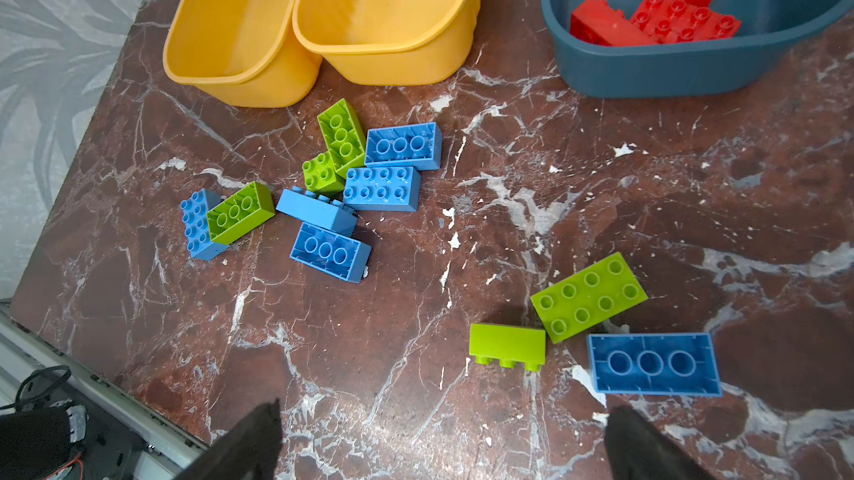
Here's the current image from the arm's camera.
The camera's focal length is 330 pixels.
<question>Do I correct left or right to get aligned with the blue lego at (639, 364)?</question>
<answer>right</answer>
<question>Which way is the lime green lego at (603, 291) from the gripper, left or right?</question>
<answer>right</answer>
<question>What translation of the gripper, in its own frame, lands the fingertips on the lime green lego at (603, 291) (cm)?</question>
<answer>right by 10.8 cm, down by 4.1 cm, forward by 11.1 cm</answer>
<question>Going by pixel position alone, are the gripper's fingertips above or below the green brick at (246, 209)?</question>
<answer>below</answer>
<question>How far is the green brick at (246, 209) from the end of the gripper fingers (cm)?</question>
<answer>30.2 cm</answer>
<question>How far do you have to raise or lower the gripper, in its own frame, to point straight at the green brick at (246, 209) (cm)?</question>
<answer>down by 4.0 cm</answer>
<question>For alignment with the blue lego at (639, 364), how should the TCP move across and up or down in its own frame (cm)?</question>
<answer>right by 12.1 cm, down by 6.8 cm</answer>
